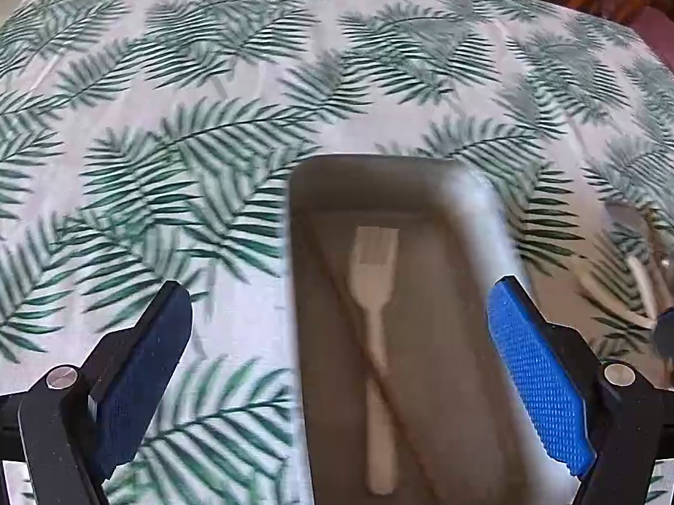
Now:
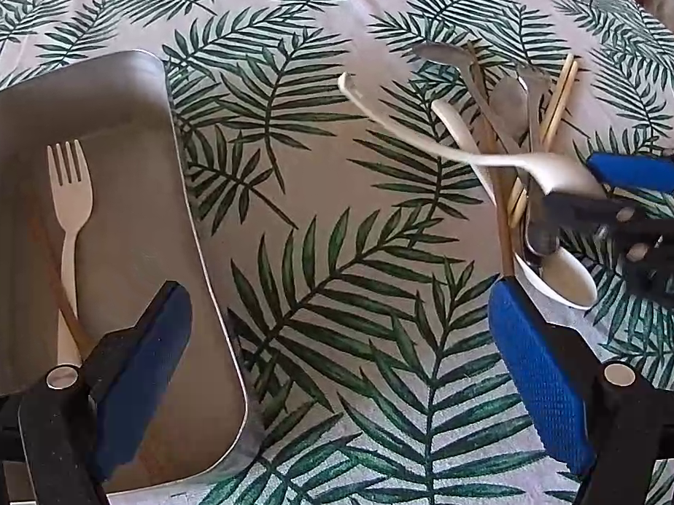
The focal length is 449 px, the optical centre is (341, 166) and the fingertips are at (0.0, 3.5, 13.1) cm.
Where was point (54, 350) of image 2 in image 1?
[360, 419]
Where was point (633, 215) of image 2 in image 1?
out of view
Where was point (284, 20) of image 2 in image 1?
[521, 143]
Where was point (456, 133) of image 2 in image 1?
[644, 288]
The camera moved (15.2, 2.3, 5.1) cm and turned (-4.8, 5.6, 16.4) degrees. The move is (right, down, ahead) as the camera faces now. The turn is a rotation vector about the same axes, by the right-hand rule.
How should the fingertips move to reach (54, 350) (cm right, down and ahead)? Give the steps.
Same point in image 1: (360, 419)
Lens distortion: too large to triangulate
Depth by eye ≈ 16.4 cm
Right of the camera ≈ -13.3 cm
Down from the camera ≈ 8.5 cm
From the fingertips = (right, down, depth) - fingertips = (-13.3, 8.5, 16.4) - (0.0, 3.5, 13.1) = (-13.3, 5.0, 3.3) cm
Is that point where the fingertips would close? no
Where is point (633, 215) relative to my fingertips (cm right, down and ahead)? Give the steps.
Same point in image 1: out of view, so can't triangulate
Depth by eye ≈ 16.0 cm
Right of the camera ≈ 12.3 cm
Down from the camera ≈ 2.1 cm
From the fingertips = (right, down, depth) - fingertips = (12.3, 2.1, 16.0) - (0.0, 3.5, 13.1) = (12.3, -1.4, 2.9) cm
Is that point where the fingertips would close? no
